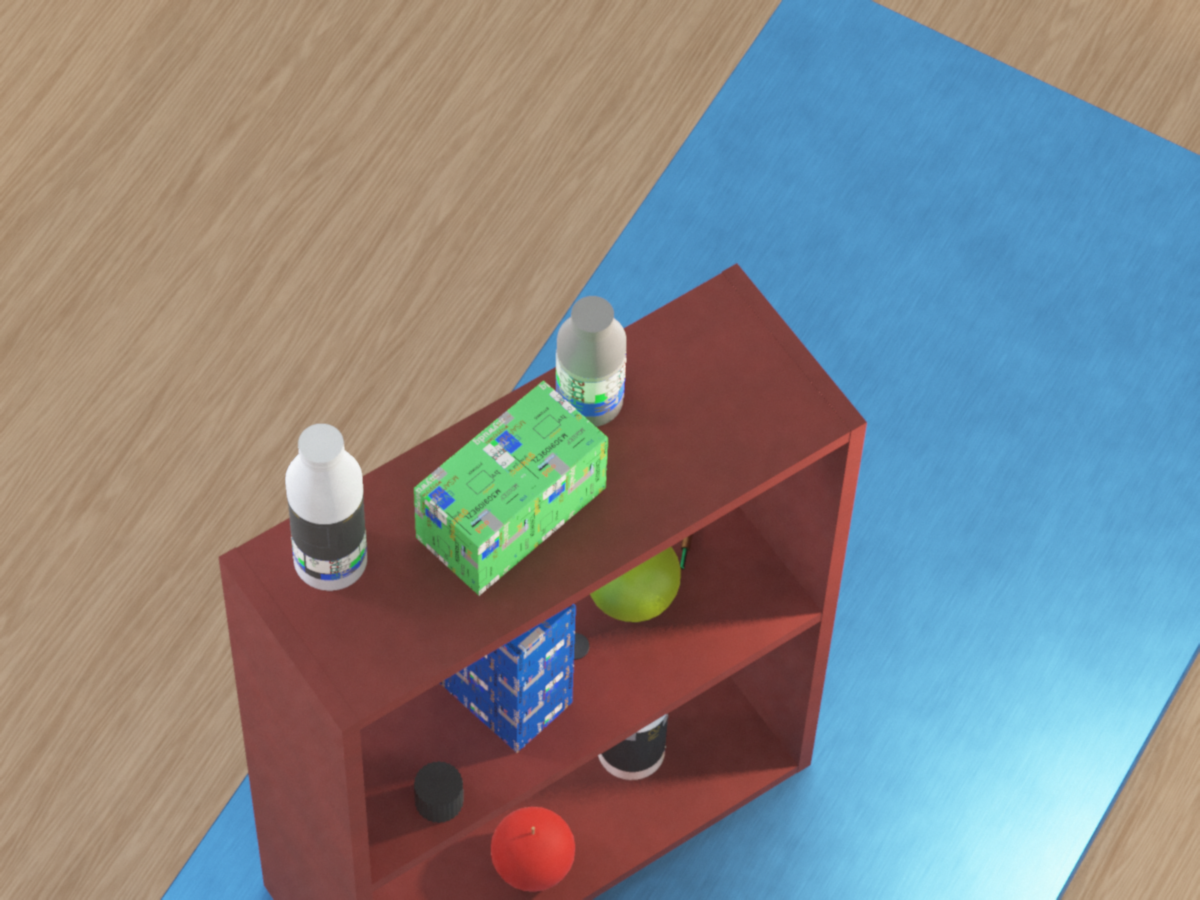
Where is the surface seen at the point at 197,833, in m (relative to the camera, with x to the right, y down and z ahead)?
(-0.417, 0.397, 3.936)

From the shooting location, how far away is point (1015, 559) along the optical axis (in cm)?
334.8

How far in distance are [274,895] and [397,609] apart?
0.577 m

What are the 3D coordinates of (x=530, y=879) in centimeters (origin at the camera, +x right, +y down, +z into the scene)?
(-5.7, 35.3, 312.3)

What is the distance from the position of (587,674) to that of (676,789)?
296 mm

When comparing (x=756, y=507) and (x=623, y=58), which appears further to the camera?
(x=623, y=58)

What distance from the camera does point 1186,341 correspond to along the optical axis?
11.366 ft

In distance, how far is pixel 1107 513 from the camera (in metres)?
3.373

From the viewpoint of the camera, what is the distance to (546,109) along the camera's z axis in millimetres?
4399

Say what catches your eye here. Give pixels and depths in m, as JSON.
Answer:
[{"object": "cap", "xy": [438, 792], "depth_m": 2.865}]

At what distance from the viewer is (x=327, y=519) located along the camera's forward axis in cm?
257.5

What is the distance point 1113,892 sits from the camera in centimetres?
392.5

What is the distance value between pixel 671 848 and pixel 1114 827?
0.902 m

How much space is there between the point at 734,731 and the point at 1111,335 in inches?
21.27

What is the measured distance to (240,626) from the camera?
272.9 cm

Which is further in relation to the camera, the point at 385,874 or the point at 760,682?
the point at 760,682

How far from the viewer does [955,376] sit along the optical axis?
344.0cm

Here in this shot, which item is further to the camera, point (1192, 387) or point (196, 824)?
point (196, 824)
